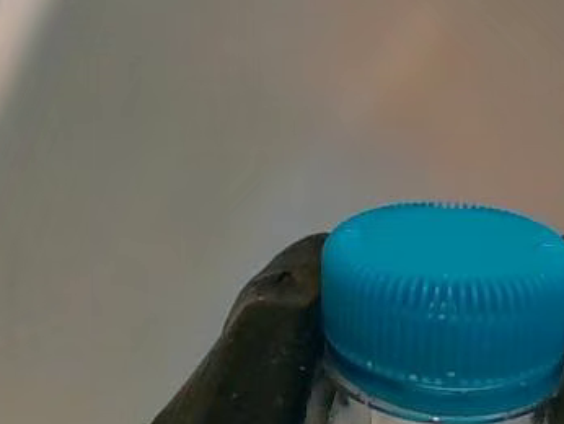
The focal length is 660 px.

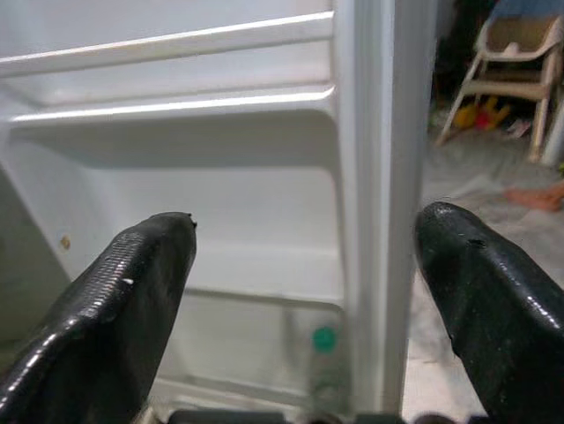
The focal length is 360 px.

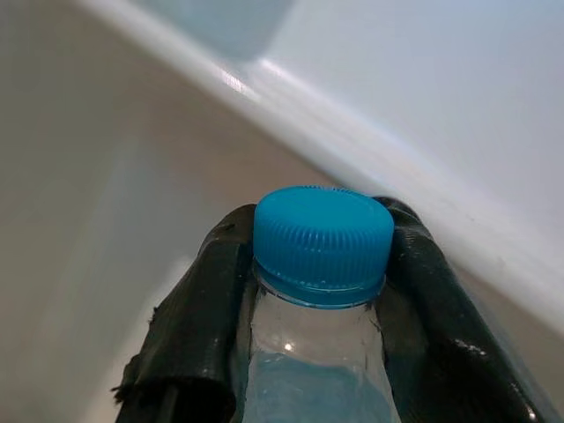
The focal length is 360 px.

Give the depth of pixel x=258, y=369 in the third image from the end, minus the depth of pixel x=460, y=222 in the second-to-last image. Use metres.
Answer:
-0.021 m
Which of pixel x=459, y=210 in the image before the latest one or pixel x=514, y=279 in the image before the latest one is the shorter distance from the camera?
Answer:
pixel x=514, y=279 in the image before the latest one
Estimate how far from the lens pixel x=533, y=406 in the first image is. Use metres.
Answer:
0.070 m
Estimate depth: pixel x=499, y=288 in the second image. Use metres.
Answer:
0.066 m
